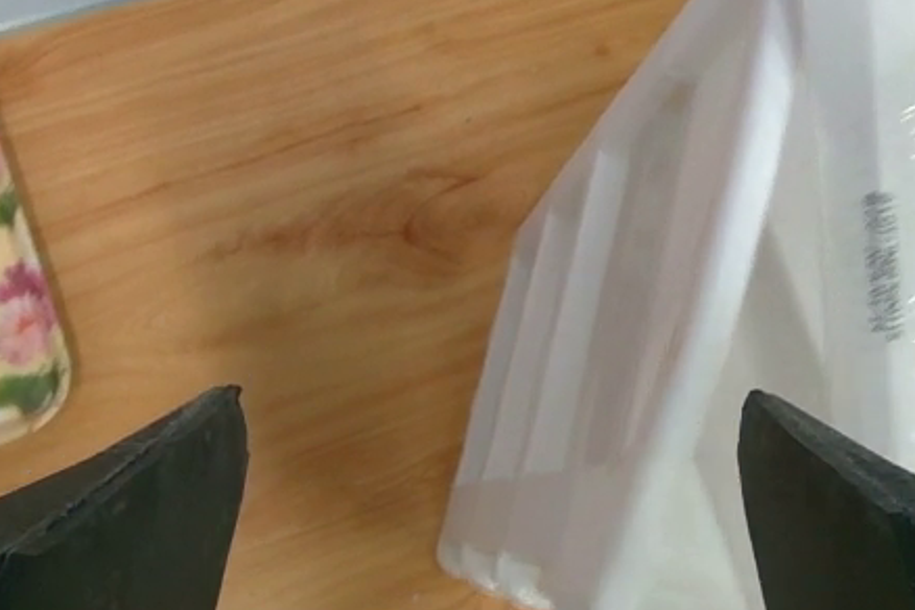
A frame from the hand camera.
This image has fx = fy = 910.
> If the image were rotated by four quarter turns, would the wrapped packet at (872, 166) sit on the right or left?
right
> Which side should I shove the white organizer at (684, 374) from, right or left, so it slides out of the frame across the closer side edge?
left
